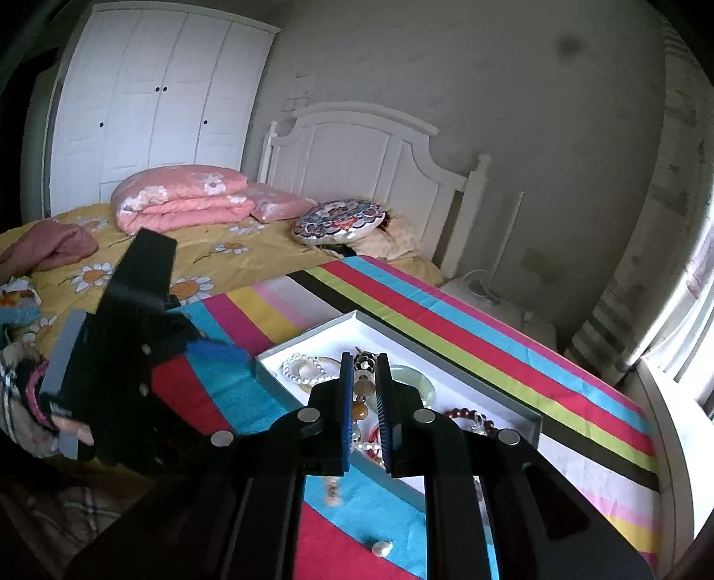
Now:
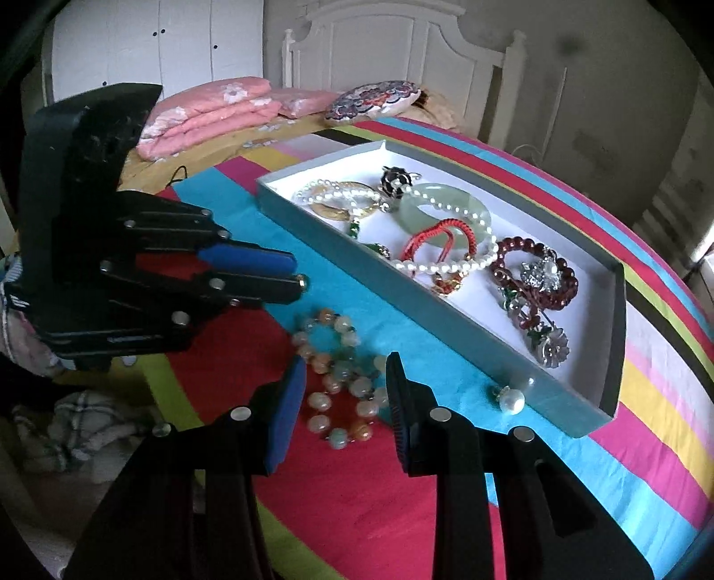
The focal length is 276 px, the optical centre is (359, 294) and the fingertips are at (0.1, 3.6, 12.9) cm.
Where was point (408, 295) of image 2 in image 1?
[375, 471]
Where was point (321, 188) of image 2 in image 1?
[304, 363]
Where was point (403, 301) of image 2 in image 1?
[371, 473]
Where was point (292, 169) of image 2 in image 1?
[284, 346]
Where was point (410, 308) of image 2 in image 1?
[376, 477]
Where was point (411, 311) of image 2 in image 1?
[376, 478]
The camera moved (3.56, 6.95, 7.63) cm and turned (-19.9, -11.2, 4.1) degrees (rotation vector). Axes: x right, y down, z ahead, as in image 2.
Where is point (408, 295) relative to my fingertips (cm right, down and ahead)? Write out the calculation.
Match in image 1: (375, 471)
Lens distortion: too large to triangulate
Depth ≈ 14.6 cm
Right of the camera = (x − centre x) × depth ÷ focal length = (408 − 359) × 14.6 ÷ 276 = 2.6 cm
Down from the camera = (y − centre y) × depth ÷ focal length = (295 − 294) × 14.6 ÷ 276 = 0.1 cm
Offset = (right, down, depth) − fingertips = (2.6, 0.1, 14.6) − (0.1, 3.6, 12.9) = (2.5, -3.5, 1.7) cm
Would the fingertips close on that exact spot? no
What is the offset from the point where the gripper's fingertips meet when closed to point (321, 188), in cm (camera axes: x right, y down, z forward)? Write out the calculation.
Match in image 1: (304, 363)
Lens distortion: too large to triangulate
Depth ≈ 24.3 cm
Right of the camera ≈ -3.6 cm
Down from the camera ≈ -10.0 cm
Offset = (right, down, depth) − fingertips = (-3.6, -10.0, 24.3) − (0.1, 3.6, 12.9) = (-3.7, -13.6, 11.4) cm
Would the fingertips close on that exact spot? no
